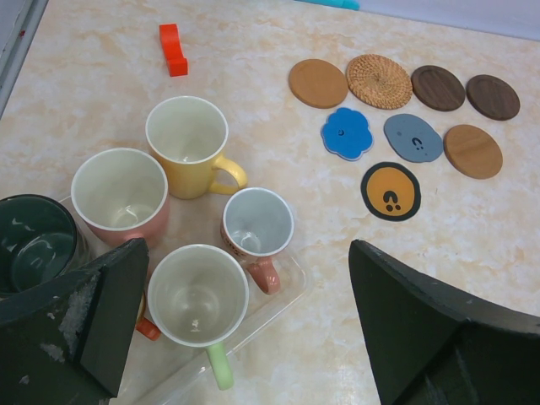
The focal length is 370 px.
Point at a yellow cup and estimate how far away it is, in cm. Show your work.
Location: (186, 124)
Endpoints: (174, 97), (208, 190)
Apparent size = sqrt((208 - 174)**2 + (190 - 97)**2) = 99 px
Actual size ~ 10.5 cm
Depth = focal length * actual size / apparent size = 370 * 10.5 / 99 = 39.2 cm
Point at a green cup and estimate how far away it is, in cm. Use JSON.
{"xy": [24, 244], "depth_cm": 36.8}
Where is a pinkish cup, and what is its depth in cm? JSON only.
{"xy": [119, 186], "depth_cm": 37.8}
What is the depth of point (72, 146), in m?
0.444
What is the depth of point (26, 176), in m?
0.418
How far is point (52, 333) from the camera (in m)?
0.078
